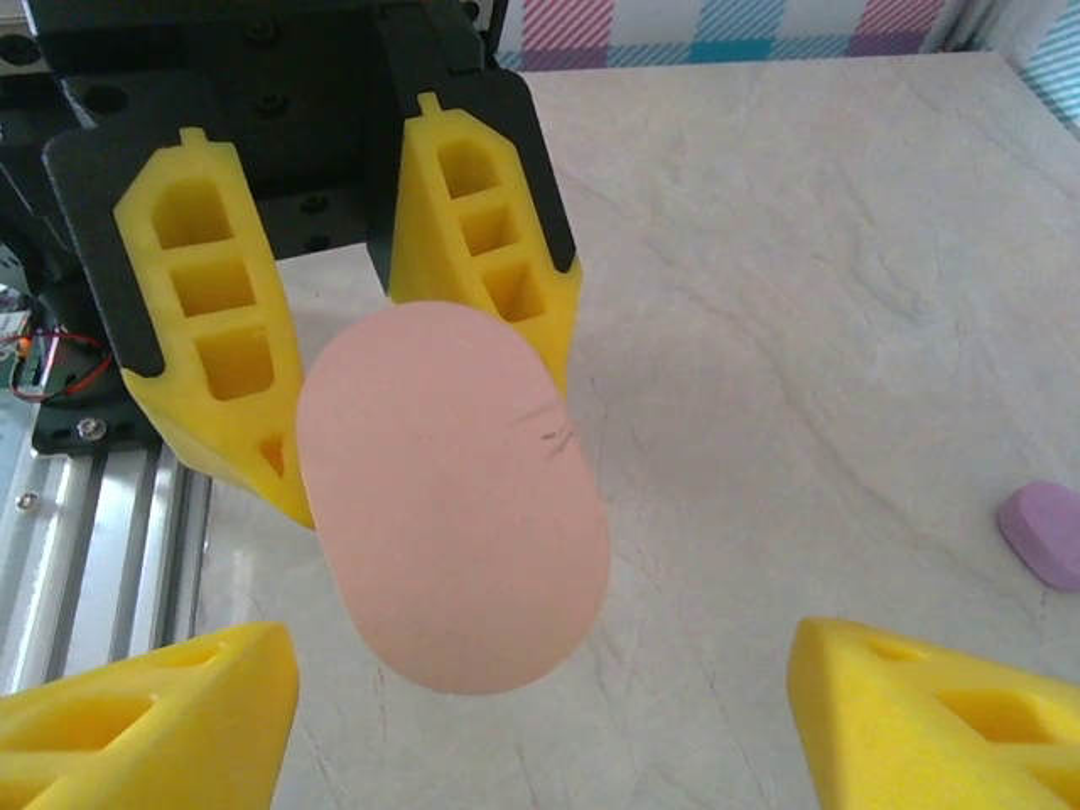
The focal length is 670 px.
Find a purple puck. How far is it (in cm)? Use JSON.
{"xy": [1040, 515], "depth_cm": 35.6}
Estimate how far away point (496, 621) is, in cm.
9.0
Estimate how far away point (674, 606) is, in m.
0.348
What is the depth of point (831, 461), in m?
0.397
